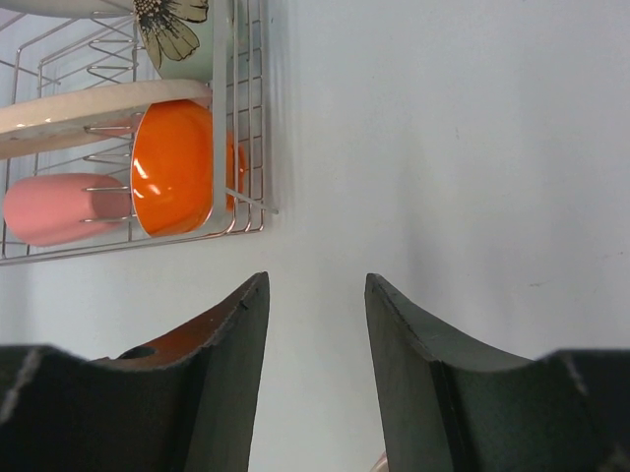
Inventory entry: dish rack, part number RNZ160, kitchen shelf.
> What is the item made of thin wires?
a dish rack
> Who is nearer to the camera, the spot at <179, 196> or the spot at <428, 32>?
spot at <179, 196>
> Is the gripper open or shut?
Open
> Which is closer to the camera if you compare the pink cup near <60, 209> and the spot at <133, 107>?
spot at <133, 107>
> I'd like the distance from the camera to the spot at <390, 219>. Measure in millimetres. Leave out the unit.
306
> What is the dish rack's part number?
The dish rack's part number is RNZ160.
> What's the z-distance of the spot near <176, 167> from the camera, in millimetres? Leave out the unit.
242
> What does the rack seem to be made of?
It seems to be made of metal.
